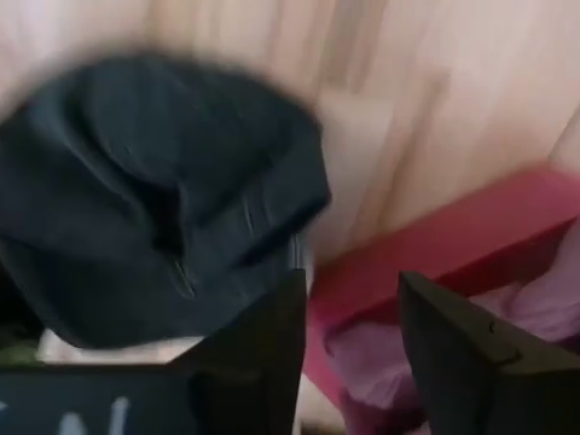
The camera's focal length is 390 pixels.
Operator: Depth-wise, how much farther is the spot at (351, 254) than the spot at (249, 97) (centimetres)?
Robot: ~5.0 centimetres
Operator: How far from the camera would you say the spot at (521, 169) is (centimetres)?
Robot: ~21.0 centimetres
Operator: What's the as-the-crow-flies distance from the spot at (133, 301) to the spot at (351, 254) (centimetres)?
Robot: ~14.2 centimetres
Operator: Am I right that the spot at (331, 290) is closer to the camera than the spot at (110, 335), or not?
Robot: Yep
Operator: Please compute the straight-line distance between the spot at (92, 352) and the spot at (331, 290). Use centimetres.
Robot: ~17.0 centimetres
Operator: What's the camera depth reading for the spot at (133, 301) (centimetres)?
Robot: ~25.5 centimetres
